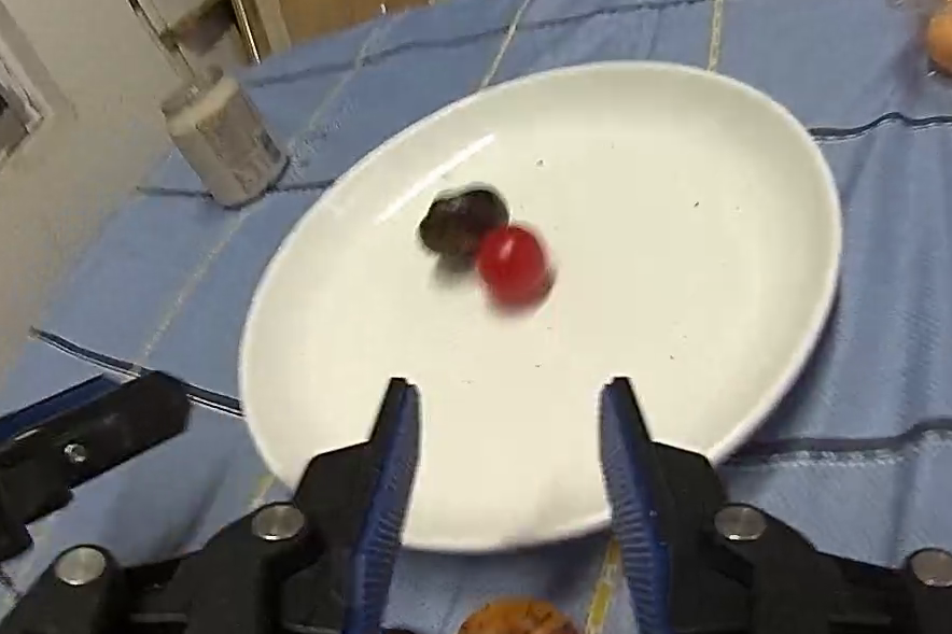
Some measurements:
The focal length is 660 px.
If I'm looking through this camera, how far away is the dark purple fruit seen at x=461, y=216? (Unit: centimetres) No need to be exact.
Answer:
Roughly 29 centimetres
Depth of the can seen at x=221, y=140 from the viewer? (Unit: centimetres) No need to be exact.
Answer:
Roughly 43 centimetres
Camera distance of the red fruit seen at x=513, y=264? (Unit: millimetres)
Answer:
Roughly 266 millimetres
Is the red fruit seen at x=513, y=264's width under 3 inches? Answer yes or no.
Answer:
Yes
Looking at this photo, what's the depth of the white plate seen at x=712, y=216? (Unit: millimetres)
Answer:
Roughly 273 millimetres
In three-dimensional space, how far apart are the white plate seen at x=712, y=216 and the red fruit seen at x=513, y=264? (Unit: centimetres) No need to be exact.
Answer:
Roughly 9 centimetres
